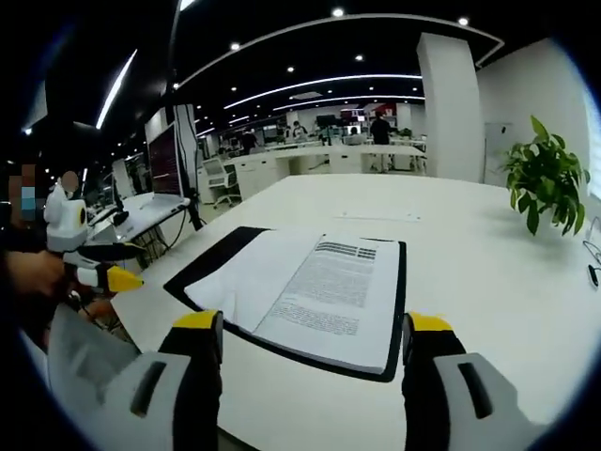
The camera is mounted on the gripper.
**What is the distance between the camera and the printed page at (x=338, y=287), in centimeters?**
The camera is 31.5 centimeters from the printed page at (x=338, y=287).

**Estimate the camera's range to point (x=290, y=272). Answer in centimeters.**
Estimated at 36.8 centimeters.

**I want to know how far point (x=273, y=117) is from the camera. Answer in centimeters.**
Roughly 539.0 centimeters.

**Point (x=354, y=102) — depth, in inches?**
Maybe 210.0 inches.

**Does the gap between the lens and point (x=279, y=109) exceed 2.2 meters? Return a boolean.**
True

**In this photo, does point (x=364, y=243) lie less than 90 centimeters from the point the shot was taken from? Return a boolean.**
True

